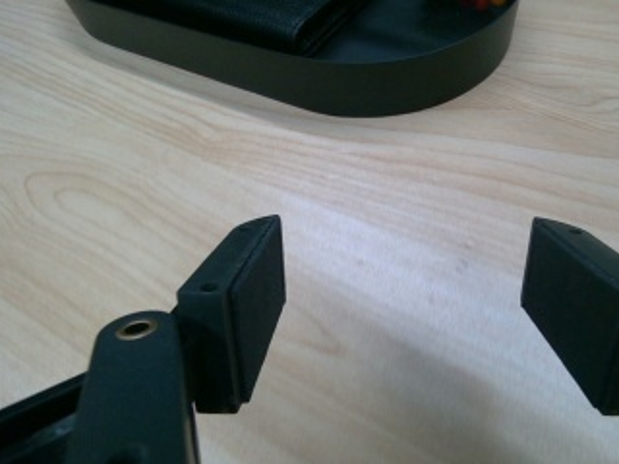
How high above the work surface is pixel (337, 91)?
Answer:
roughly 15 mm
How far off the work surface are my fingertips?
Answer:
roughly 39 mm
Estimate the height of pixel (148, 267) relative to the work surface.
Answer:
roughly 0 mm
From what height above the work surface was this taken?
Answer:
roughly 136 mm
